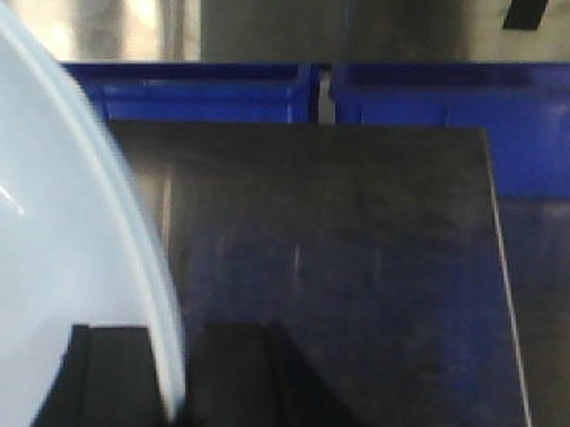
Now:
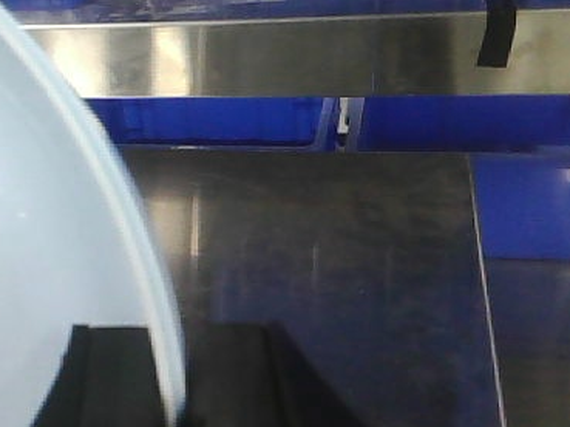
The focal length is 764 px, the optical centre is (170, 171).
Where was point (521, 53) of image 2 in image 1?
[556, 15]
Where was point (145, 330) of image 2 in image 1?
on the gripper
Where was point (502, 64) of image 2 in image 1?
[533, 27]
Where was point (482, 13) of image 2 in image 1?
out of view
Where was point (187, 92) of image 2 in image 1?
[159, 56]
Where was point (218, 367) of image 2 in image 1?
on the gripper
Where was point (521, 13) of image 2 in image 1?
out of view
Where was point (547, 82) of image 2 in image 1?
out of view
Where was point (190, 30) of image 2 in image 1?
out of view
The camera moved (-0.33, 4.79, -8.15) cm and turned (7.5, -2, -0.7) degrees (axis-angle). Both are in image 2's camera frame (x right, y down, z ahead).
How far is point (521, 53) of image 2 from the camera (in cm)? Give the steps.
In image 1: (556, 15)
Lens distortion: small
Without the rotation = (556, 15) rotated by (-7.5, 2, 0.7) degrees = (584, 120)
Parallax in y = 120 - 53 = 67 px
Pixels from centre = 120 - 171 = -51 px
Depth = (focal length · move down - pixels from centre · move ahead) / parallax = (764 · 4.79 - (-51) · (-8.15)) / 67 = (3659.56 - 415.65) / 67 = 3243.91 / 67 = 48.4 cm
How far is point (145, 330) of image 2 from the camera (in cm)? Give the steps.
In image 1: it moves with the camera, so can't triangulate
Depth by eye ≈ 11.0 cm
